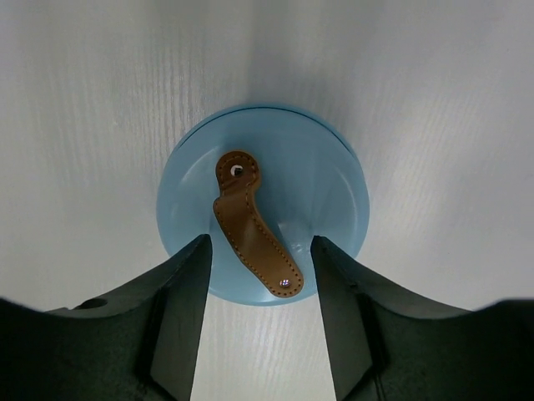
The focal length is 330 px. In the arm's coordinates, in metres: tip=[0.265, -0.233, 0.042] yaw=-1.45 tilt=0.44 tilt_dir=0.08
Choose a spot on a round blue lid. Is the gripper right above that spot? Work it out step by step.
Round blue lid: at (264, 200)
Spot straight below the gripper: (264, 244)
Gap right in the picture ≈ 0.000 m
Gap up in the picture ≈ 0.019 m
Picture right, in the arm's axes = (cos(yaw), sin(yaw)) = (cos(-1.45), sin(-1.45)) = (0.121, -0.993)
Picture up, in the arm's axes = (-sin(yaw), cos(yaw)) = (0.993, 0.121)
Move = gap right · picture right + gap up · picture up = 0.000 · (0.121, -0.993) + 0.019 · (0.993, 0.121) = (0.019, 0.002) m
New position = tip + move = (0.265, -0.233) + (0.019, 0.002) = (0.284, -0.231) m
Distance to move = √(0.019² + 0.002²) = 0.019 m
Lined up (within 0.02 m)? 0.019 < 0.02, so yes
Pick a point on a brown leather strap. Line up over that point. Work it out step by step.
Brown leather strap: at (253, 223)
Spot straight below the gripper: (264, 244)
Gap right in the picture ≈ -0.005 m
Gap up in the picture ≈ 0.012 m
Picture right, in the arm's axes = (cos(yaw), sin(yaw)) = (cos(-1.45), sin(-1.45)) = (0.121, -0.993)
Picture up, in the arm's axes = (-sin(yaw), cos(yaw)) = (0.993, 0.121)
Move = gap right · picture right + gap up · picture up = -0.005 · (0.121, -0.993) + 0.012 · (0.993, 0.121) = (0.011, 0.006) m
New position = tip + move = (0.265, -0.233) + (0.011, 0.006) = (0.276, -0.227) m
Distance to move = √(0.011² + 0.006²) = 0.013 m
Lined up before moving (within 0.02 m)? 0.013 < 0.02, so yes
